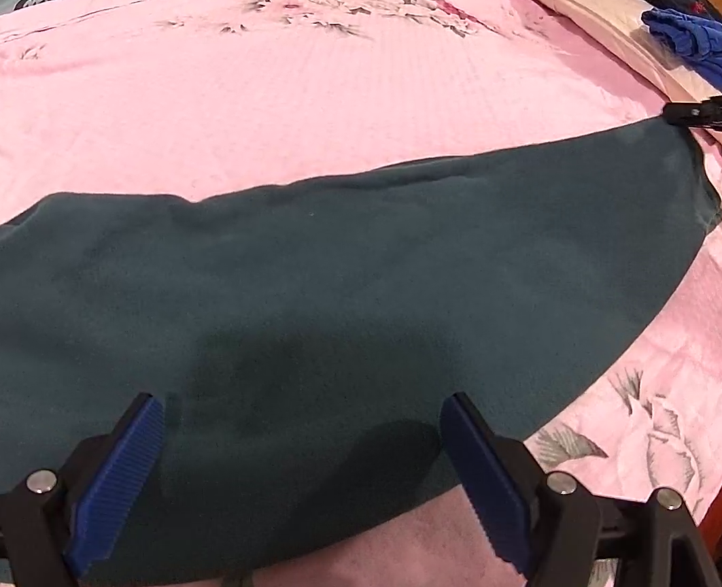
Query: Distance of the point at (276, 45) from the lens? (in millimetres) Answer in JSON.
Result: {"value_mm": 321}
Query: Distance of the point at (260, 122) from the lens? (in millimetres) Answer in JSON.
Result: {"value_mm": 244}
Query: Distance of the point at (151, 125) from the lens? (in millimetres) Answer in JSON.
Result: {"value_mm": 233}
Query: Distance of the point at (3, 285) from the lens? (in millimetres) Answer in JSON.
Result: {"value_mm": 130}
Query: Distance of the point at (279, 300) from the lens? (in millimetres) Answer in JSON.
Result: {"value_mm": 150}
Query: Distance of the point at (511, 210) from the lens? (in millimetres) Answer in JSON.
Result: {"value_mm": 203}
